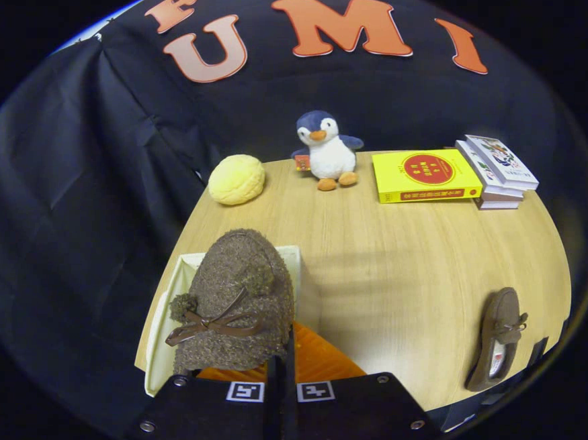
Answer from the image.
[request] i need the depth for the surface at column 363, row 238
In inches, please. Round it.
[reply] 18 inches
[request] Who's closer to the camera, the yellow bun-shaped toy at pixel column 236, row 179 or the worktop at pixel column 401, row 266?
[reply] the worktop
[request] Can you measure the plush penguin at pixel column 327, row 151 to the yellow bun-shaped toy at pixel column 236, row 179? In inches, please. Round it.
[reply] 10 inches
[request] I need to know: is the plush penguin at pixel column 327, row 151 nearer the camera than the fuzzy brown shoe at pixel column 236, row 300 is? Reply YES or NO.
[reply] NO
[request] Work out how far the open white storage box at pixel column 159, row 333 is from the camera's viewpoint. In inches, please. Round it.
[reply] 9 inches
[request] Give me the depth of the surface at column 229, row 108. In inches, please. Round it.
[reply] 29 inches
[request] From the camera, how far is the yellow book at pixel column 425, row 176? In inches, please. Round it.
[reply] 18 inches
